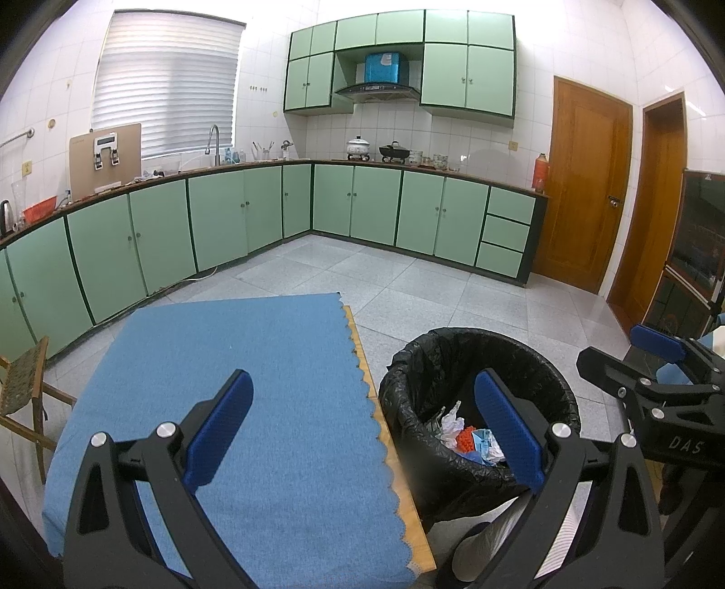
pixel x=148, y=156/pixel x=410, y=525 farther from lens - pixel x=148, y=156
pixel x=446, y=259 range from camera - 2.3 meters
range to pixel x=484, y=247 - 2.1 meters
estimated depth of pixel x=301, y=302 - 0.6 meters
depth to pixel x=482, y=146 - 2.2 meters
